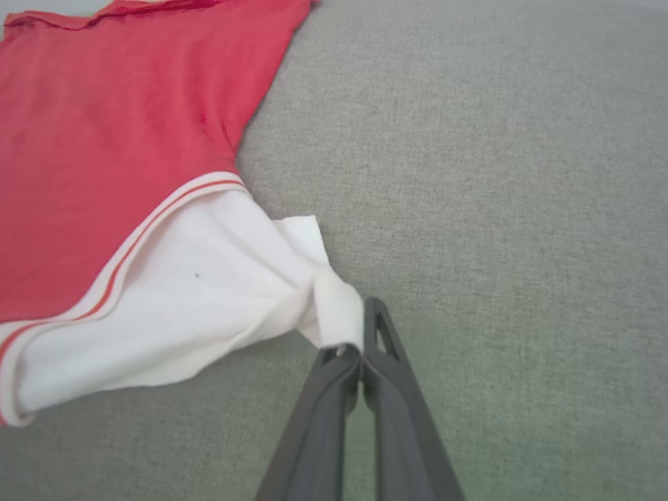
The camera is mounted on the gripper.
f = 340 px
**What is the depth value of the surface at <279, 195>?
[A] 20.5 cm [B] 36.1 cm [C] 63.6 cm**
A

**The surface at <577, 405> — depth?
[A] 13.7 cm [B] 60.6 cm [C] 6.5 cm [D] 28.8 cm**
A

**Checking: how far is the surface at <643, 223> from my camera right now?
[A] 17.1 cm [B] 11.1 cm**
A

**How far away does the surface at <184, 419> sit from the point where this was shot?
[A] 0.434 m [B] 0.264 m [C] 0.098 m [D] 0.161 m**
D

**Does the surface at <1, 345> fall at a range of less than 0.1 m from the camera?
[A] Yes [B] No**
B

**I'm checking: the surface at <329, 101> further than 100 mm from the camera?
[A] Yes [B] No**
A

